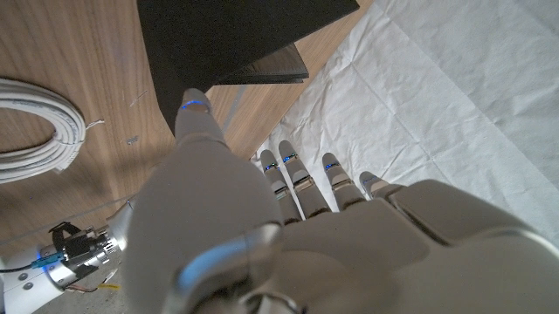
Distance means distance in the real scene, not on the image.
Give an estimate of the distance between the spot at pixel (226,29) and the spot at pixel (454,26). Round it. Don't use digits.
Forty-four centimetres
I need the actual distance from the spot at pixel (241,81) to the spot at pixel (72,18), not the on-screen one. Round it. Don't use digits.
Seventeen centimetres
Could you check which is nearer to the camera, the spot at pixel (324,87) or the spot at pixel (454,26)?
The spot at pixel (454,26)
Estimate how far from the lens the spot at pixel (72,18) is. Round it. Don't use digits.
Nineteen centimetres
